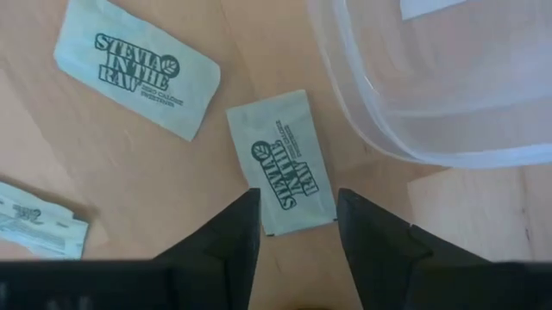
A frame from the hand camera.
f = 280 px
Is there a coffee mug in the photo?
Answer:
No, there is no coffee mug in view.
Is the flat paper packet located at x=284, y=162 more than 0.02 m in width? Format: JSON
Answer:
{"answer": true}
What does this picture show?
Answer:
Two dark gripper fingers are near a Stevia In The Raw sweetener packet on a light wooden surface, with more packets to the left and a clear plastic container at the upper right.
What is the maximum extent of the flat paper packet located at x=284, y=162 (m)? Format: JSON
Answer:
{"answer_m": 0.060}
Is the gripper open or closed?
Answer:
It is open.
